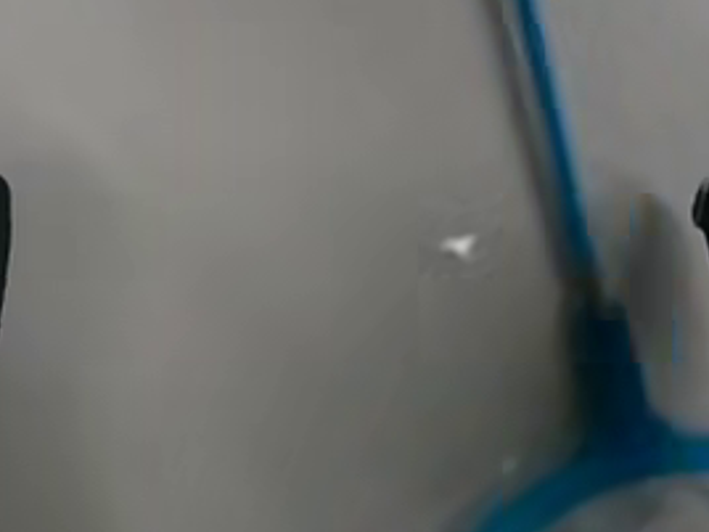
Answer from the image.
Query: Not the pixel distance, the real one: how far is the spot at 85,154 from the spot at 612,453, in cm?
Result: 5.9cm.
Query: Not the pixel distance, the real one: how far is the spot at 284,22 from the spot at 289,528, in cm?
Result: 4.8cm.
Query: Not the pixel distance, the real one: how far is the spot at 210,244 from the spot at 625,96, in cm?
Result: 4.5cm.
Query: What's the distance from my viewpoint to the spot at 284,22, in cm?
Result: 10.0cm.
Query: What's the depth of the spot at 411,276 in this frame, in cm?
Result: 10.5cm.
